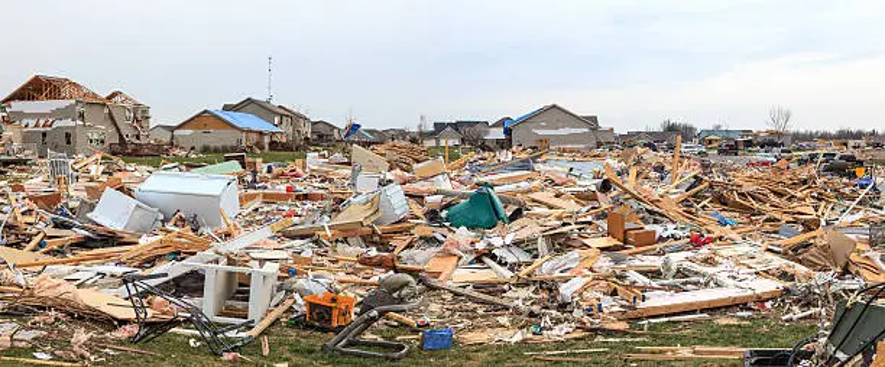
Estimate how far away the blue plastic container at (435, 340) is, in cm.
752.0
